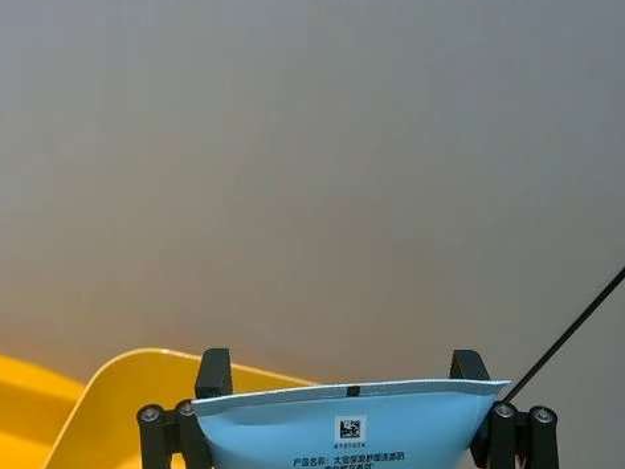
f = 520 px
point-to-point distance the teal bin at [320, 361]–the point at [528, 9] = not in view
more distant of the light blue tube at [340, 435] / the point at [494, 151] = the point at [494, 151]
